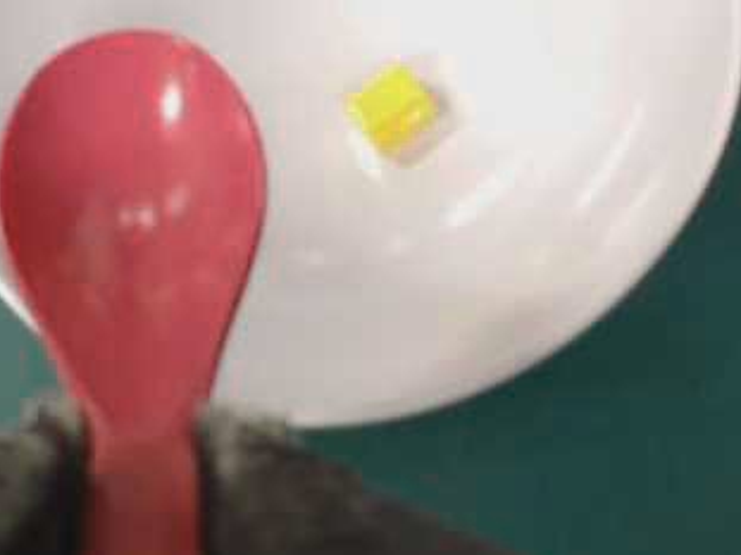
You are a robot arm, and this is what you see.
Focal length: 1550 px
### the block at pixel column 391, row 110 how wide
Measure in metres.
0.015 metres

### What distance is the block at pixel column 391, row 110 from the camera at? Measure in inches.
12.7 inches

